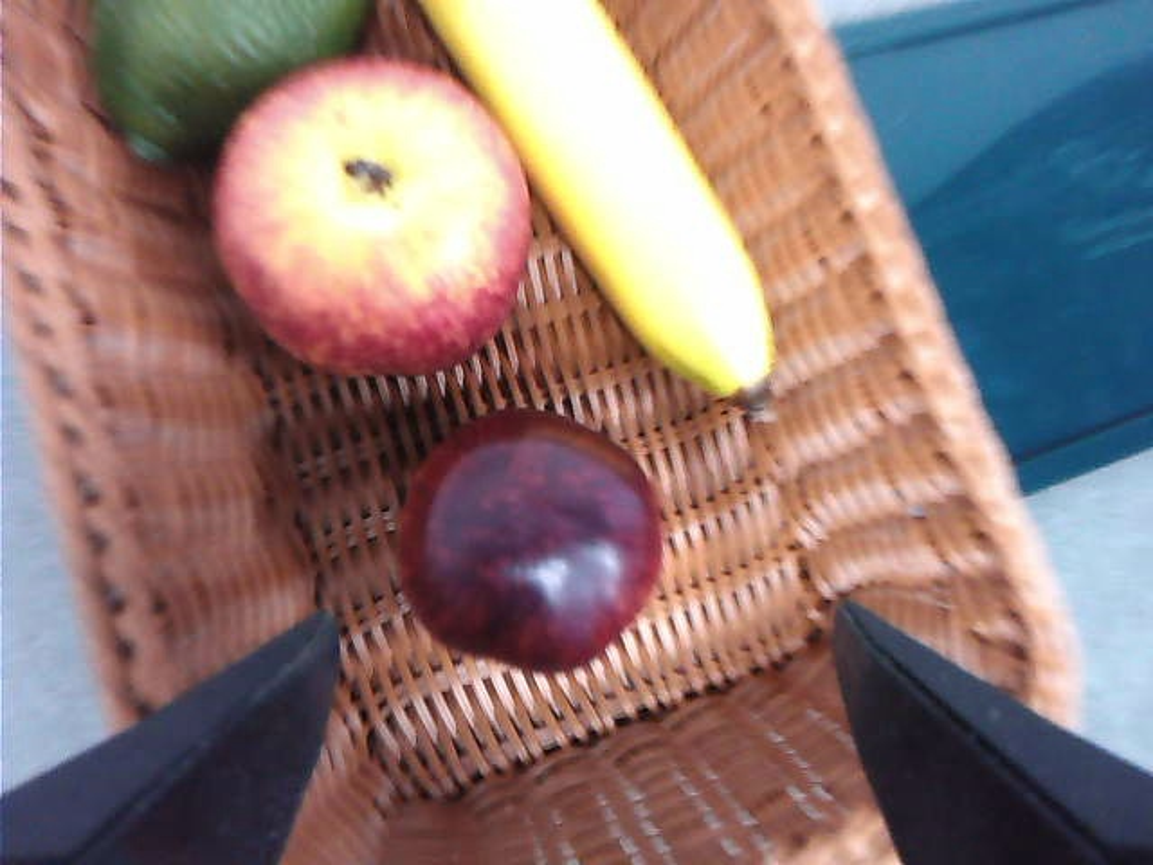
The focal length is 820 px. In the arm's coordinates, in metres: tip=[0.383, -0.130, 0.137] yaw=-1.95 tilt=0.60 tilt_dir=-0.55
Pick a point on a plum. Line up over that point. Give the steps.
Plum: pixel (532, 537)
Going straight down, the gripper lands at: (568, 629)
Offset right in the image: about -0.008 m
Offset up in the image: about 0.018 m
Image right, in the arm's axes = (cos(yaw), sin(yaw)) = (cos(-1.95), sin(-1.95)) = (-0.370, -0.929)
Image up, in the arm's axes = (-sin(yaw), cos(yaw)) = (0.929, -0.370)
Move = offset right * image right + offset up * image up = -0.008 * (-0.370, -0.929) + 0.018 * (0.929, -0.370) = (0.020, 0.001) m
Target = tip + move = (0.383, -0.130) + (0.020, 0.001) = (0.403, -0.129) m
Distance to move = sqrt(0.020^2 + 0.001^2) = 0.02002 m
Lined up before moving (within 0.02 m)? 0.02002 >= 0.02, so no
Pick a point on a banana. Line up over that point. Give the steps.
Banana: pixel (604, 172)
Going straight down, the gripper lands at: (568, 629)
Offset right in the image: about 0.009 m
Offset up in the image: about 0.109 m
Image right, in the arm's axes = (cos(yaw), sin(yaw)) = (cos(-1.95), sin(-1.95)) = (-0.370, -0.929)
Image up, in the arm's axes = (-sin(yaw), cos(yaw)) = (0.929, -0.370)
Move = offset right * image right + offset up * image up = 0.009 * (-0.370, -0.929) + 0.109 * (0.929, -0.370) = (0.098, -0.049) m
Target = tip + move = (0.383, -0.130) + (0.098, -0.049) = (0.481, -0.179) m
Distance to move = sqrt(0.098^2 + (-0.049)^2) = 0.110 m
Lined up before moving (within 0.02 m)? 0.110 >= 0.02, so no
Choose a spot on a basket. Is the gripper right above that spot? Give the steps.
Basket: pixel (901, 469)
Going straight down, the gripper lands at: (568, 629)
Offset right in the image: about 0.084 m
Offset up in the image: about 0.038 m
Image right, in the arm's axes = (cos(yaw), sin(yaw)) = (cos(-1.95), sin(-1.95)) = (-0.370, -0.929)
Image up, in the arm's axes = (-sin(yaw), cos(yaw)) = (0.929, -0.370)
Move = offset right * image right + offset up * image up = 0.084 * (-0.370, -0.929) + 0.038 * (0.929, -0.370) = (0.004, -0.092) m
Target = tip + move = (0.383, -0.130) + (0.004, -0.092) = (0.387, -0.222) m
Distance to move = sqrt(0.004^2 + (-0.092)^2) = 0.092 m
Lined up (within 0.02 m)? 0.092 >= 0.02, so no
